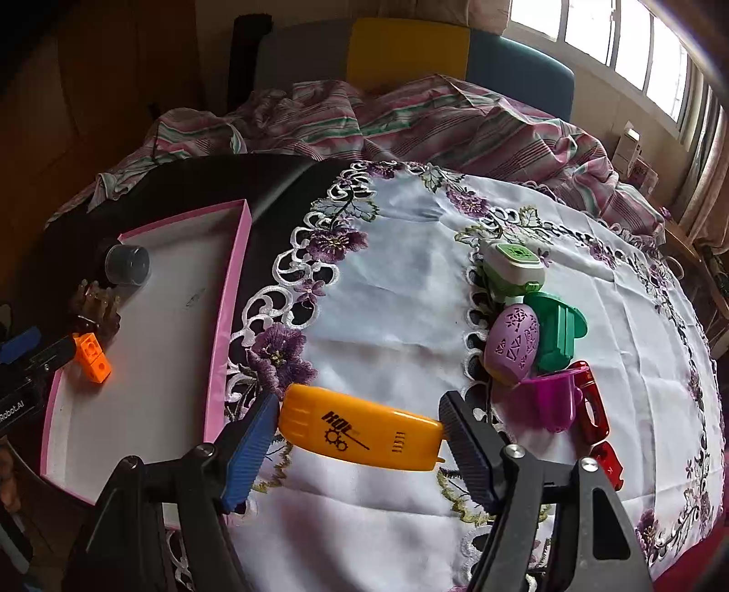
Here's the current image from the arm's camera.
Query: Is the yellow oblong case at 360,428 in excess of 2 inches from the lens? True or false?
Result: True
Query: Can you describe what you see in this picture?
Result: A gripper holds an orange-yellow oblong object over a table with a floral white cloth, with a pink-edged white tray on the left, a group of colourful plastic items on the right and a striped cloth at the back.
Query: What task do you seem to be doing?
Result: Picking up and moving small objects on a table.
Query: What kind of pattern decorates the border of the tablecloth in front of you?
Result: The border has purple flowers and leaves with scrolling cut-out embroidery.
